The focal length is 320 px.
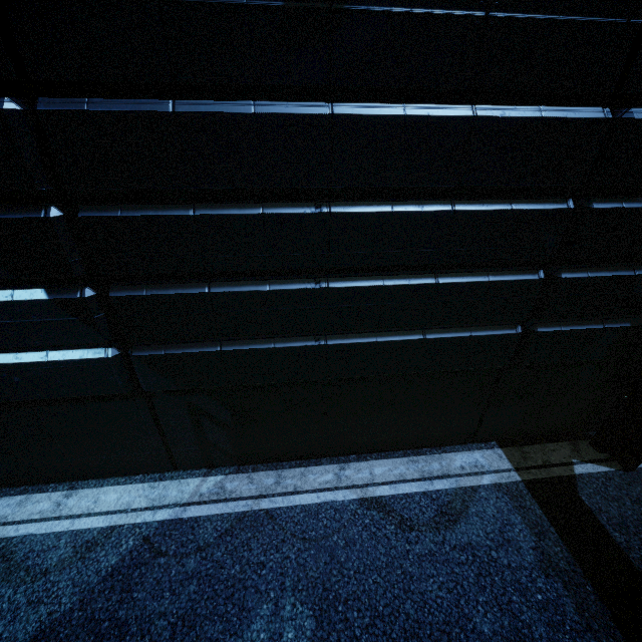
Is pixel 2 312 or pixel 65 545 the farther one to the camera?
pixel 65 545

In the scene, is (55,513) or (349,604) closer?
(349,604)

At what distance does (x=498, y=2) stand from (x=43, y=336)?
20.3ft

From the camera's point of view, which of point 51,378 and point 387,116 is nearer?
point 387,116

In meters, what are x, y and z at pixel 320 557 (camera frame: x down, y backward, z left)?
(3.70, -5.03, 0.01)

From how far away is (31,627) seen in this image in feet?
14.1

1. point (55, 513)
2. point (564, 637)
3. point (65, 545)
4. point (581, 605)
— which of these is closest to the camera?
point (564, 637)

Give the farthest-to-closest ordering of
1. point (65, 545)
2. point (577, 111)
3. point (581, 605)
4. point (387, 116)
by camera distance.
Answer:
point (65, 545) > point (581, 605) > point (577, 111) > point (387, 116)

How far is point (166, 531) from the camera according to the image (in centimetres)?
532

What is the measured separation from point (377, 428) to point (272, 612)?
316 centimetres

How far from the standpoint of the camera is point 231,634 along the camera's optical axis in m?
4.27

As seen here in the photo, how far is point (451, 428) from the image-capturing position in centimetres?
645

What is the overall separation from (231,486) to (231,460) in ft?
1.43

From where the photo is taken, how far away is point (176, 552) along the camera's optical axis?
5062 mm

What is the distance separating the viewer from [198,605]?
4.52m

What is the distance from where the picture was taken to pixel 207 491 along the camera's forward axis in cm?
589

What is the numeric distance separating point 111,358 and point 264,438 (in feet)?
9.58

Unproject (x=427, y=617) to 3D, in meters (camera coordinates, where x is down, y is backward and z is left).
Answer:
(4.10, -4.44, -1.48)

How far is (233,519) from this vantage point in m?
5.49

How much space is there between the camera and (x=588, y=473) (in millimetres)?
6266

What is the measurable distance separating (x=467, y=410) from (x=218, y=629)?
521 cm

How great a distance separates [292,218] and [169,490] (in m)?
5.42

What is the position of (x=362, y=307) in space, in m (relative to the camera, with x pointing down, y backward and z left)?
(-0.19, -4.41, -0.57)
